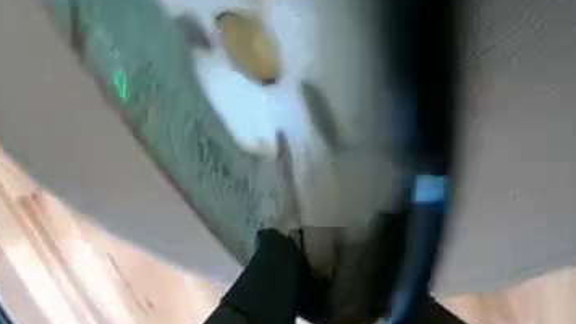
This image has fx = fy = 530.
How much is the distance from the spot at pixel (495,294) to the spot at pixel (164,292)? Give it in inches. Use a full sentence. Going straight from the spot at pixel (495,294) to the spot at pixel (164,292) covers 5.8 in.
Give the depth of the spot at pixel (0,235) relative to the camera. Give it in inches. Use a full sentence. From where the picture was taken, the spot at pixel (0,235) is about 11.5 in away.
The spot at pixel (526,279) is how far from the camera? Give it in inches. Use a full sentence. Judging by eye, the spot at pixel (526,279) is 6.0 in from the camera.
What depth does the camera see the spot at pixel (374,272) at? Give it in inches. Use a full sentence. Looking through the camera, the spot at pixel (374,272) is about 3.3 in away.
